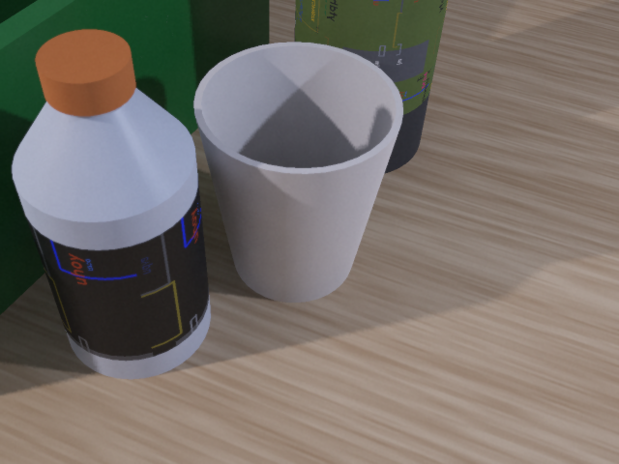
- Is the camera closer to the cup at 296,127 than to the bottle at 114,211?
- Nope.
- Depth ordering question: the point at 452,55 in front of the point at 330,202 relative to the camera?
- Nope.
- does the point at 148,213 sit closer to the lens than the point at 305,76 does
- Yep.
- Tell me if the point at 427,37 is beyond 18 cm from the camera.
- Yep.
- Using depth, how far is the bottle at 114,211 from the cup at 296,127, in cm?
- About 13.0 cm.
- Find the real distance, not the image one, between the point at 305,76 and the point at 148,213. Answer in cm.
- About 11.9 cm.
